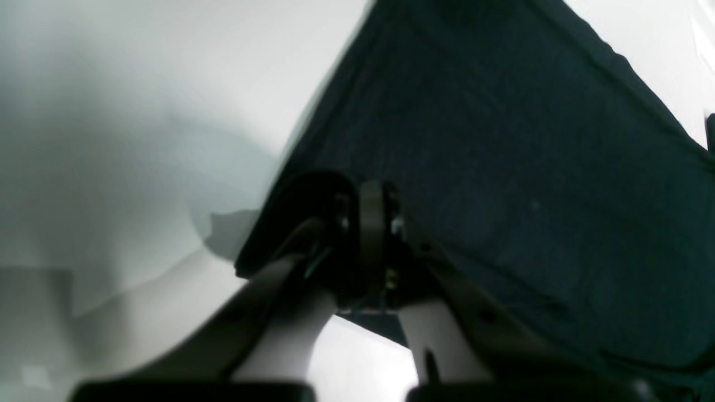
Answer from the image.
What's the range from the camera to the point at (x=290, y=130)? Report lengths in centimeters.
About 17.6 centimeters.
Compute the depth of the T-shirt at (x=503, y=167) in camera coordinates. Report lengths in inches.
It's about 9.6 inches away.
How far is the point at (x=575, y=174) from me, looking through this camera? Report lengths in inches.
Its depth is about 10.7 inches.
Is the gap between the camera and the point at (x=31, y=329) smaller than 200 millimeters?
yep
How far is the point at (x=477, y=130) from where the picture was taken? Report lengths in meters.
It's roughly 0.237 meters from the lens.
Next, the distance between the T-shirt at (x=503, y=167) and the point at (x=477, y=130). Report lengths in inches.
Roughly 1.5 inches in a straight line.
